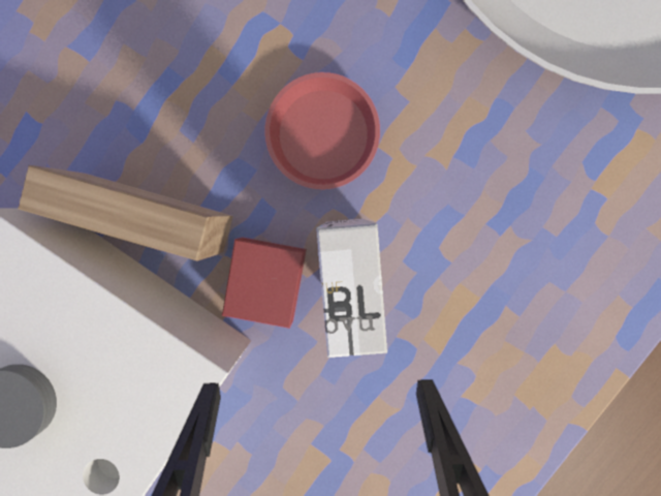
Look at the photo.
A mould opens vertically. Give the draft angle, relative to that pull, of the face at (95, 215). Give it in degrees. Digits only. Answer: 90
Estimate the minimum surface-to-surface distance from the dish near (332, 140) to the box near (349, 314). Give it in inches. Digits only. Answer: 0.7
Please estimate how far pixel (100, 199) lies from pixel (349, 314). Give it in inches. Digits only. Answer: 5.7
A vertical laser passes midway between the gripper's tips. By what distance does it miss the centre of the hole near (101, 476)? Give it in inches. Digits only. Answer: 5.3
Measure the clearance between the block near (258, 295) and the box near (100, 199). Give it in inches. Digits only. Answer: 0.3
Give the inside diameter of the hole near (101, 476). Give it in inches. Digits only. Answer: 0.7
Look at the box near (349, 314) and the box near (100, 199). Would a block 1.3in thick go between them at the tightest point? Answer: Yes
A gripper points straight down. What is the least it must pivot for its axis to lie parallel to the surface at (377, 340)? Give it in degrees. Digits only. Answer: 90
